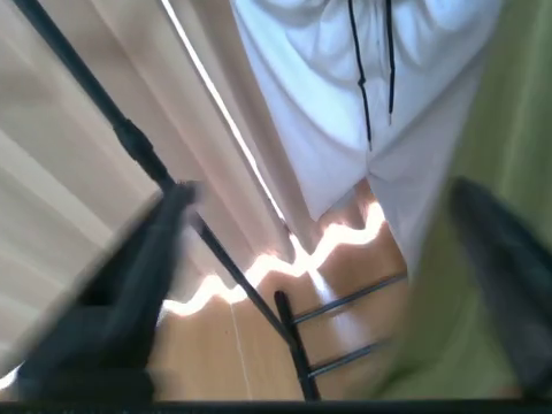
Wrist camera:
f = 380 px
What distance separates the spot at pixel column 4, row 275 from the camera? 1.029 m
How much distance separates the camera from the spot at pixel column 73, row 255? 1.067 m
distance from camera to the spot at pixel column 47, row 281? 1.098 m
